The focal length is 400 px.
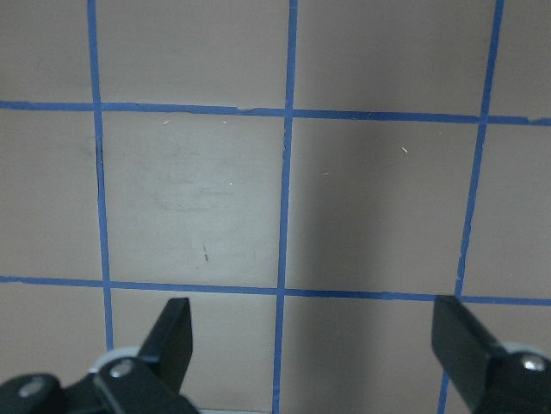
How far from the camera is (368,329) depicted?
1.835ft

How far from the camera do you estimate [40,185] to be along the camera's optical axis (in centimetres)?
52.6

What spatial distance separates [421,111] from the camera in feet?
1.624

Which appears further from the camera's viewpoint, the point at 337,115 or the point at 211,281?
the point at 211,281

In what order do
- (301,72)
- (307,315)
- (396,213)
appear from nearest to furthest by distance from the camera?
(301,72) → (396,213) → (307,315)

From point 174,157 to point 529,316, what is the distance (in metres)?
0.524

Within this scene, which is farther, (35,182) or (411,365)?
(411,365)

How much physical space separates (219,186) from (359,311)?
0.256m

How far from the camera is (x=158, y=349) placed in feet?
0.360

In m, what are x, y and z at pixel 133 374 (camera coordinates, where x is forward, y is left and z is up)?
(0.096, 0.036, -0.040)

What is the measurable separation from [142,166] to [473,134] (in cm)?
42.0

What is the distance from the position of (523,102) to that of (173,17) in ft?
1.429

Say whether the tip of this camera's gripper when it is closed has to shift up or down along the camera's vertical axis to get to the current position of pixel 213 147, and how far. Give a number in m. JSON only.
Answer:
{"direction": "up", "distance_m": 0.112}

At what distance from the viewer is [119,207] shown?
20.89 inches

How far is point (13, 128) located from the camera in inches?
20.13

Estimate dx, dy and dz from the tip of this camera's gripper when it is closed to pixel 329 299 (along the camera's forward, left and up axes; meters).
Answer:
(0.392, -0.053, -0.090)

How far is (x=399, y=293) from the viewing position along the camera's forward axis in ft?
1.794

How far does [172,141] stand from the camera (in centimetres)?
51.0

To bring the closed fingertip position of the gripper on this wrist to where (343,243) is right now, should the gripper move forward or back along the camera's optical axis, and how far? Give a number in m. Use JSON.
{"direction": "forward", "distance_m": 0.375}

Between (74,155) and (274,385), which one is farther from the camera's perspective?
(274,385)

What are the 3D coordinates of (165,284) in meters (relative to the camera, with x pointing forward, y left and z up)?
(0.552, 0.160, -0.107)

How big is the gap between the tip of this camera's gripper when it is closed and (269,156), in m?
0.368

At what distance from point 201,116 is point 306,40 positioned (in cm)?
15.8

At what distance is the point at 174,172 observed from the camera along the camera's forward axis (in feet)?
1.702

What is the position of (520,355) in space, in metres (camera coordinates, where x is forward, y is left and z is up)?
(0.104, -0.061, -0.039)

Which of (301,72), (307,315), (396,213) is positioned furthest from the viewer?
(307,315)

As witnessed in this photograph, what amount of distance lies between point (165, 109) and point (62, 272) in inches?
10.54
